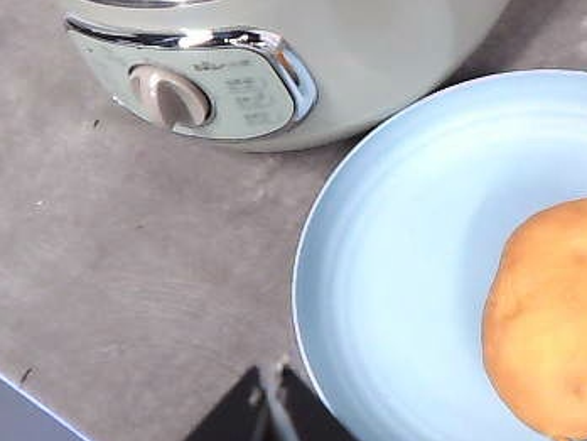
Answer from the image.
Prompt: Find the depth of pixel (317,421). In centimeters, please.
Response: 10.7

Prompt: I need to know: is pixel (142,418) over 15 cm from the camera?
Response: Yes.

Prompt: How far apart are the potato at (572,318) and pixel (167,213) in real space, point to point? In centimeters, please.
Response: 23.0

Prompt: Quick sanity check: the potato at (572,318) more than 40 cm out from the camera?
Response: No.

